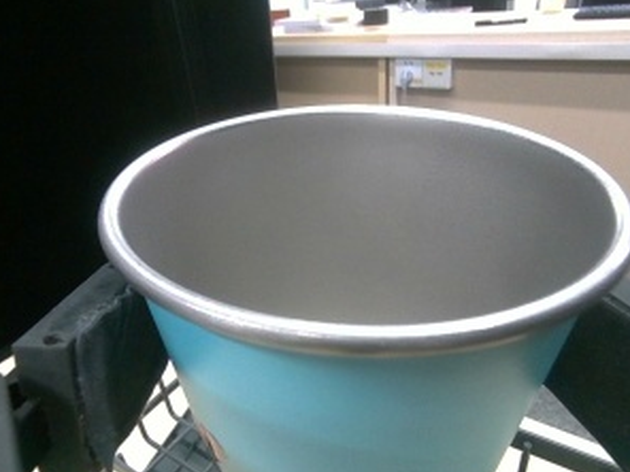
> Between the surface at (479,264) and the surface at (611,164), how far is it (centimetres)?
roughly 140.0cm
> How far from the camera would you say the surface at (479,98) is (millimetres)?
roughly 1359mm
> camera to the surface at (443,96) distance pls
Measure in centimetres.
roughly 141.1cm
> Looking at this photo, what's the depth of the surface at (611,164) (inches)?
roughly 49.9in
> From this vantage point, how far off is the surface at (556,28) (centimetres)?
roughly 120.9cm
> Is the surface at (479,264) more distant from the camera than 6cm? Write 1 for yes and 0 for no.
1
